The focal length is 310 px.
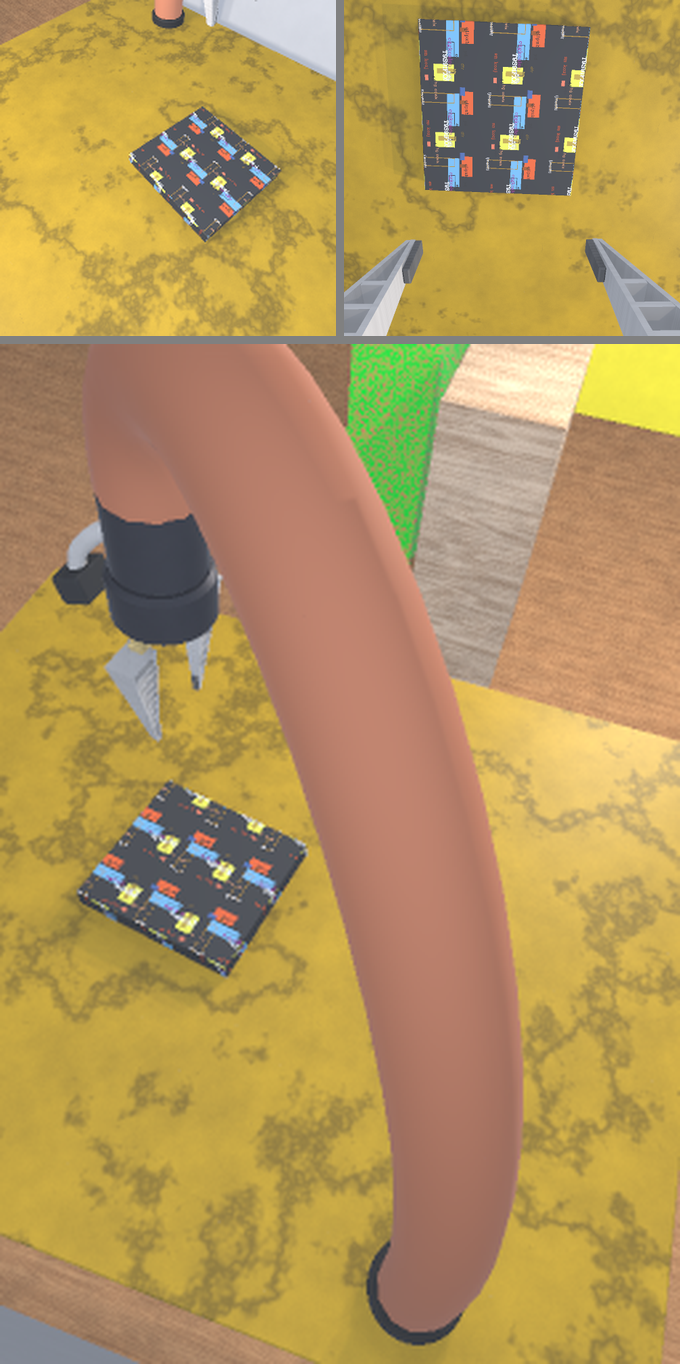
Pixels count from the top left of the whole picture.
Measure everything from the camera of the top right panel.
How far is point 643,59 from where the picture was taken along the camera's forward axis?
0.377 metres

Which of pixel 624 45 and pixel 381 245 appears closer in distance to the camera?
pixel 624 45

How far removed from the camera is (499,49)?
1.129ft

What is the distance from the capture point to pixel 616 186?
42.8 centimetres

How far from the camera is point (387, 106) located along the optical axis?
1.273ft

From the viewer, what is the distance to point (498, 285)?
47.5 cm

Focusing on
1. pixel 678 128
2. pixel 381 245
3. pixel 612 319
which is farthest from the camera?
pixel 612 319

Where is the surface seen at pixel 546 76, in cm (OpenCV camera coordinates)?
(3.8, -10.4, 35.4)

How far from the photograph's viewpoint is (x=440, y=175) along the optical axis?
389 mm

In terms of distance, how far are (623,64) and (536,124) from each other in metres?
0.129

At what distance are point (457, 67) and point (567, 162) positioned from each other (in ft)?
0.566

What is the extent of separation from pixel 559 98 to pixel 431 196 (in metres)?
0.216

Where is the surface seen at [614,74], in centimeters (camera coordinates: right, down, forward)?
(12.4, -11.4, 38.2)

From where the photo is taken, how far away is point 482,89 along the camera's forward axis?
357 mm

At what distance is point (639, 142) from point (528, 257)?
22.5cm

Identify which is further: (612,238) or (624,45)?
(612,238)

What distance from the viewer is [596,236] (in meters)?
0.452
